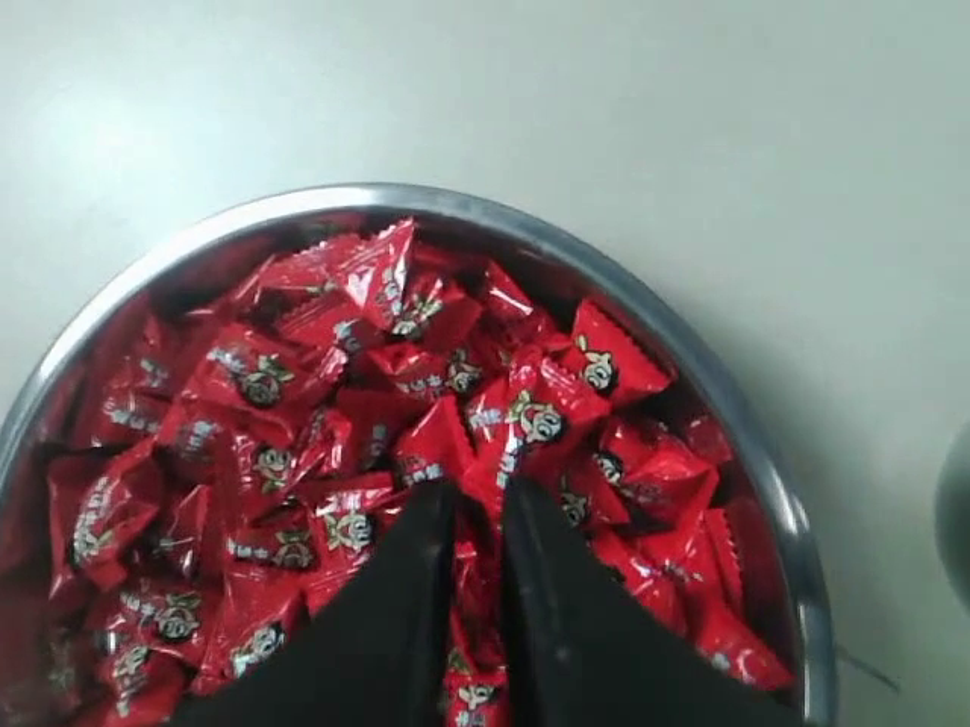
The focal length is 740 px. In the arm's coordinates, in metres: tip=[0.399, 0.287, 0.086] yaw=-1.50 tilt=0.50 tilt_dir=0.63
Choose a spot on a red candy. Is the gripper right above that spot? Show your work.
Red candy: pixel (478, 583)
Where the gripper would land: (555, 472)
Error right in the image ≈ -0.022 m
Error up in the image ≈ -0.032 m
Image right, in the arm's axes = (cos(yaw), sin(yaw)) = (cos(-1.50), sin(-1.50)) = (0.071, -0.997)
Image up, in the arm's axes = (-sin(yaw), cos(yaw)) = (0.997, 0.071)
Move = error right × image right + error up × image up = -0.022 × (0.071, -0.997) + (-0.032) × (0.997, 0.071) = (-0.033, 0.020) m
Target = tip + move = (0.399, 0.287) + (-0.033, 0.020) = (0.366, 0.307) m
Distance to move = √((-0.033)² + 0.020²) = 0.039 m
Lined up (within 0.02 m)? 0.039 ≥ 0.02, so no
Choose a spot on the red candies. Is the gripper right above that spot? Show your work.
Red candies: pixel (305, 377)
Where the gripper would land: (555, 472)
Error right in the image ≈ -0.069 m
Error up in the image ≈ 0.024 m
Image right, in the arm's axes = (cos(yaw), sin(yaw)) = (cos(-1.50), sin(-1.50)) = (0.071, -0.997)
Image up, in the arm's axes = (-sin(yaw), cos(yaw)) = (0.997, 0.071)
Move = error right × image right + error up × image up = -0.069 × (0.071, -0.997) + 0.024 × (0.997, 0.071) = (0.019, 0.070) m
Target = tip + move = (0.399, 0.287) + (0.019, 0.070) = (0.418, 0.357) m
Distance to move = √(0.019² + 0.070²) = 0.073 m
Lined up (within 0.02 m)? 0.073 ≥ 0.02, so no
